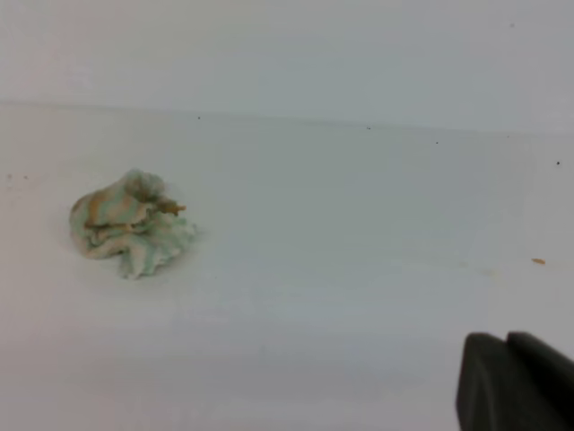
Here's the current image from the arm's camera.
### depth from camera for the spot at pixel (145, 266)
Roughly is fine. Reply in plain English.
37 centimeters, roughly.

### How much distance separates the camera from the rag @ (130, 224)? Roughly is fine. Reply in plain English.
It's roughly 38 centimeters from the lens.

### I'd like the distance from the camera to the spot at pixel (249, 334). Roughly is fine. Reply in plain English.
Somewhere near 35 centimeters.

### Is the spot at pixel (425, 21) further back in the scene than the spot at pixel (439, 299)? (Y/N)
Y

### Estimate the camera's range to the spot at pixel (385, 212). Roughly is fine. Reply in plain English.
46 centimeters or so.

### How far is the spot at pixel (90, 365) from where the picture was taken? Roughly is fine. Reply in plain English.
32 centimeters, roughly.

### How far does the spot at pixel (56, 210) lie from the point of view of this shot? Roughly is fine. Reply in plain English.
Depth: 42 centimeters.

